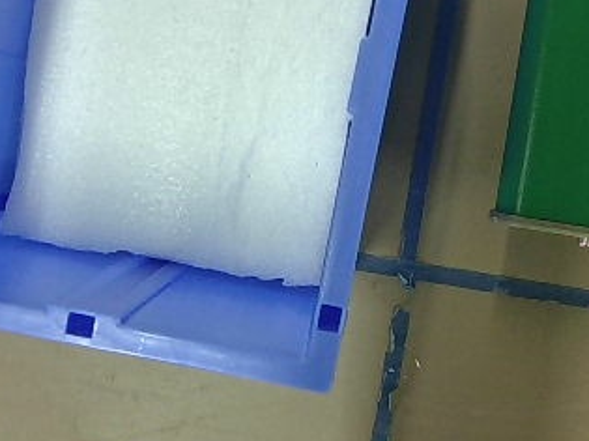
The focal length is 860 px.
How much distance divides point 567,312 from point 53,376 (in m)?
0.285

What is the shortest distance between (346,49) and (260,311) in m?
0.139

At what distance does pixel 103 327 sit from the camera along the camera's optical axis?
34.7 centimetres

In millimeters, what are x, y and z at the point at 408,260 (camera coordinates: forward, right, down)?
(472, 62, 22)

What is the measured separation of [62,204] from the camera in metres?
0.452

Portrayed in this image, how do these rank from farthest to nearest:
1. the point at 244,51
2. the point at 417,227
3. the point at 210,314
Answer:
the point at 417,227 → the point at 244,51 → the point at 210,314

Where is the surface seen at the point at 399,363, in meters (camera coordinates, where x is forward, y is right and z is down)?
(0.478, 0.058, 0.078)

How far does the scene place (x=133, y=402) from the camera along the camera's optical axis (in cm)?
49.2

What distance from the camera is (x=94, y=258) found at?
0.439 metres

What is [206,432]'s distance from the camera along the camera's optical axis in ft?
1.609

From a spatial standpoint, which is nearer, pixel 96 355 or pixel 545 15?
pixel 545 15

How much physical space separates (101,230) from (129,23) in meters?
0.107

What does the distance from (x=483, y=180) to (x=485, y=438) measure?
14.2 centimetres

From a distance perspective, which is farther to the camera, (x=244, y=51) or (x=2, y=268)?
(x=244, y=51)

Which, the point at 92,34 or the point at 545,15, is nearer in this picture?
the point at 545,15

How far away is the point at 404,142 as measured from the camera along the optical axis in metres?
0.466

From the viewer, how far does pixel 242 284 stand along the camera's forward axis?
1.440ft

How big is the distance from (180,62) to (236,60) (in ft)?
0.094

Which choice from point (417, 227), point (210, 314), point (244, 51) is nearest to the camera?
point (210, 314)

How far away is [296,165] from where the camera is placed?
0.442 meters

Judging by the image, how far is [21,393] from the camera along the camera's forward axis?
49.6 centimetres

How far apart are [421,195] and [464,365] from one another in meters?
0.096

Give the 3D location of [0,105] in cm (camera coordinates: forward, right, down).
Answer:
(43.6, -14.6, -5.7)
